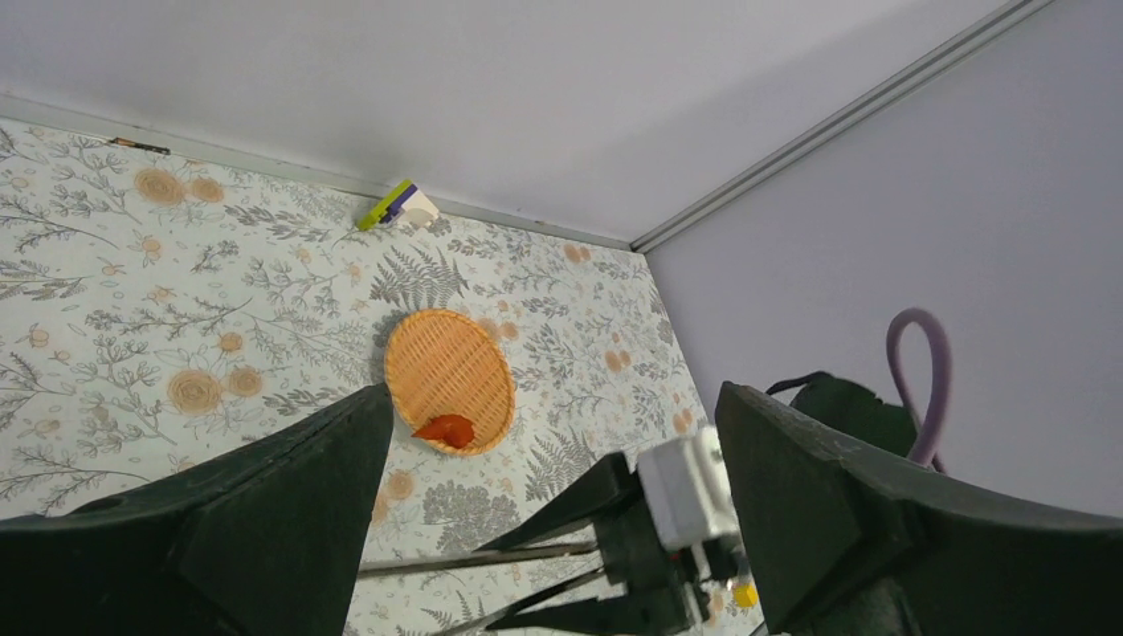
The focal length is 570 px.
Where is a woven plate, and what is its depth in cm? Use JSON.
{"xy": [446, 363], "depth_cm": 67.3}
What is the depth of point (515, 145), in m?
0.766
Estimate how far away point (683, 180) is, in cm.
101.5
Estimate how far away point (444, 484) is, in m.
0.611
